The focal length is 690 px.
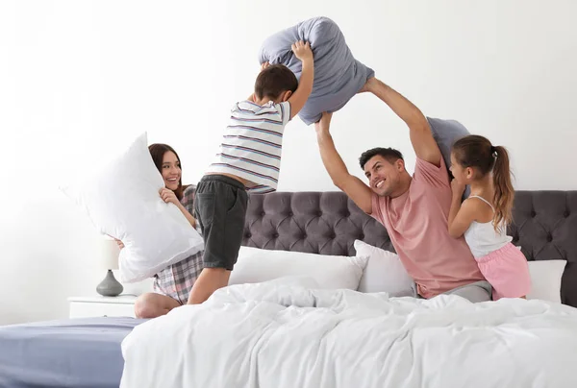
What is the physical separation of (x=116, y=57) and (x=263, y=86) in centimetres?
217

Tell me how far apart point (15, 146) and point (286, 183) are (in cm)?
205

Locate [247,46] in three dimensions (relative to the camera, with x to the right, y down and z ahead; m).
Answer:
(-0.25, -0.90, 4.23)

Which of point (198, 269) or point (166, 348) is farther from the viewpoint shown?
point (198, 269)

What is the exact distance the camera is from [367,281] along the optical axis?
3.34 m

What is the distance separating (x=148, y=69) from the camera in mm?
4516

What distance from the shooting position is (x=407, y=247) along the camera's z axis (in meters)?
3.04

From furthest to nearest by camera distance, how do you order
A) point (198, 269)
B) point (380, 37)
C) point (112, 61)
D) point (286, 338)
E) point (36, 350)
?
point (112, 61), point (380, 37), point (198, 269), point (36, 350), point (286, 338)

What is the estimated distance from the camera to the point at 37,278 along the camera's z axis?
4672mm

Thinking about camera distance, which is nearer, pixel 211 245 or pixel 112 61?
pixel 211 245

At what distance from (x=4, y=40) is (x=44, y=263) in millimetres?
1599

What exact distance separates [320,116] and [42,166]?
2.38m

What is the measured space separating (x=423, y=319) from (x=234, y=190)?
3.57 feet

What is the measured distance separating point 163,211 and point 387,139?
138 centimetres

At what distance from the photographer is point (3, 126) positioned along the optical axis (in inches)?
191

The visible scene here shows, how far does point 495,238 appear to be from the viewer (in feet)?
9.24

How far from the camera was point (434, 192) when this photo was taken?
3.03 m

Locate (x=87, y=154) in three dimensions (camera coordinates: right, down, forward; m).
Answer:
(-1.34, -0.27, 4.62)

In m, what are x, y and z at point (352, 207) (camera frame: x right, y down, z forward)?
(0.34, 0.07, 3.68)

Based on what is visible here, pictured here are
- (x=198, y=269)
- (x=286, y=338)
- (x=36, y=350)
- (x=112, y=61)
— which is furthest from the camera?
(x=112, y=61)

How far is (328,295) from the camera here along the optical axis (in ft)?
7.26

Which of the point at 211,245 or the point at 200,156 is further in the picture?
the point at 200,156

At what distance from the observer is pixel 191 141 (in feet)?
14.3
